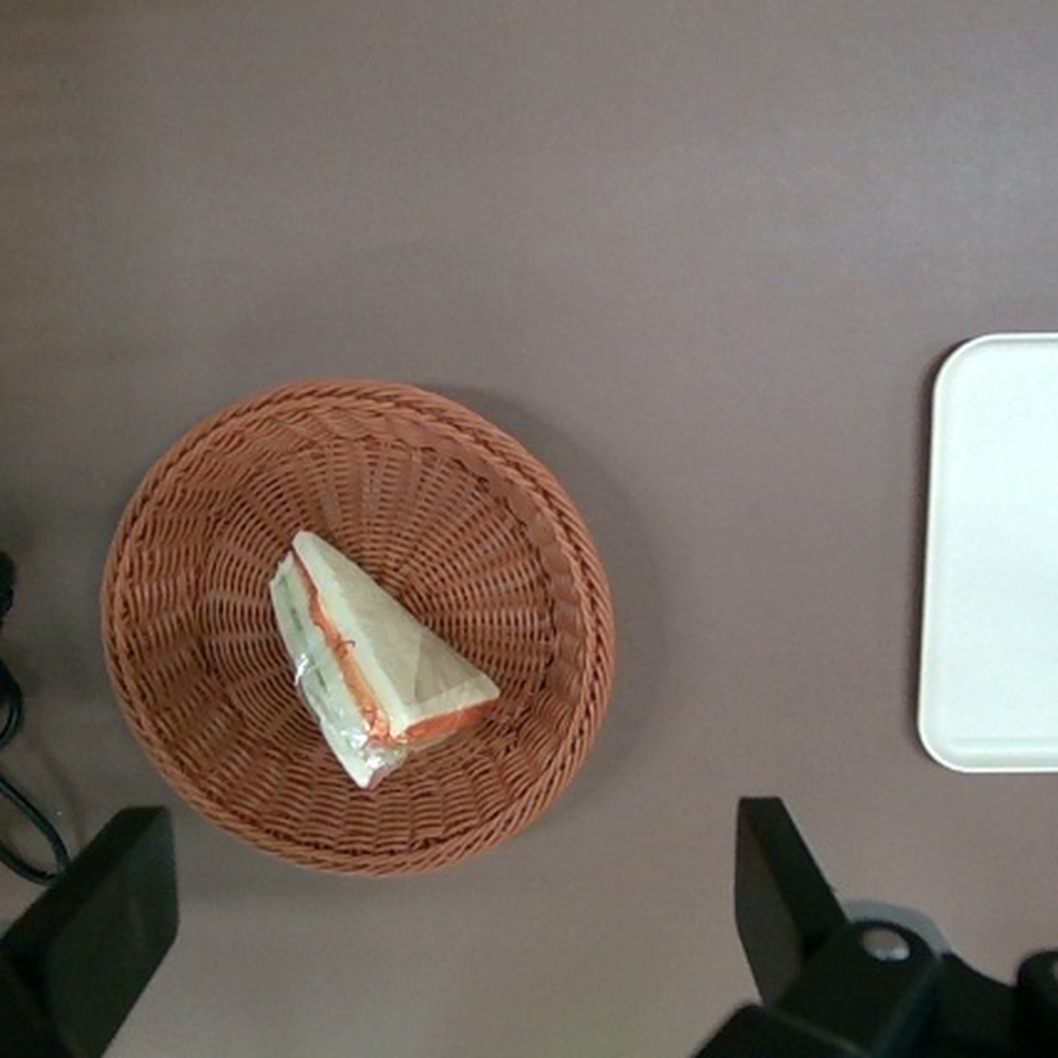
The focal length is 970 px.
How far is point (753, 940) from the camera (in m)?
0.135
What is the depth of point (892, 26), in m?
0.517
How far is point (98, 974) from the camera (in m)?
0.120
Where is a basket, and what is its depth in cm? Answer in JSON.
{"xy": [204, 706], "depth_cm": 58.4}
